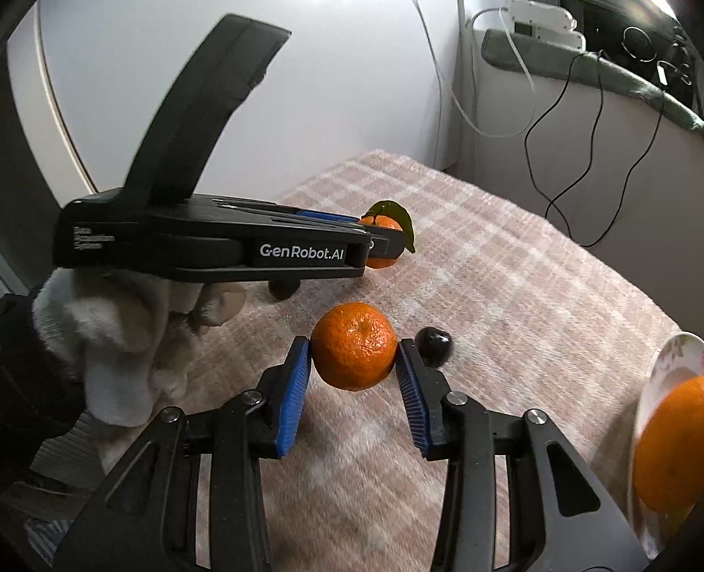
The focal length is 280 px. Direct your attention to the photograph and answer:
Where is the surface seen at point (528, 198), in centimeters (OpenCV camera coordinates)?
(34.7, -16.8, 44.7)

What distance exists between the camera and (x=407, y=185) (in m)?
0.284

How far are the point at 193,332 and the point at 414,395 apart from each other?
10.6cm

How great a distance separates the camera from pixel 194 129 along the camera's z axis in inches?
2.67

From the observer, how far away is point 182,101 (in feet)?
0.201

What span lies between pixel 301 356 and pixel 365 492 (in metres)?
0.086

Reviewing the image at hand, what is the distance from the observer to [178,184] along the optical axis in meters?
0.072

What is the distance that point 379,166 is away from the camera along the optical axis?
317 millimetres

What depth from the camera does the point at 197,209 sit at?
0.078 m

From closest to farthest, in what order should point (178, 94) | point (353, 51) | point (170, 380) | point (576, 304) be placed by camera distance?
point (178, 94) < point (170, 380) < point (576, 304) < point (353, 51)

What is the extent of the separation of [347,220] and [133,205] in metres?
0.133

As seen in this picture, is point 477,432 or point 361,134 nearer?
point 477,432

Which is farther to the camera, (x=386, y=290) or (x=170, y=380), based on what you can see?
(x=386, y=290)

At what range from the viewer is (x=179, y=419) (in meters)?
0.064

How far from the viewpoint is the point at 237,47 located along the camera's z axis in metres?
0.061

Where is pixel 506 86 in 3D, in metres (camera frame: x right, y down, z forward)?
(0.281, -0.357, 0.347)

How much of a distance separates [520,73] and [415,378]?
1.708 ft
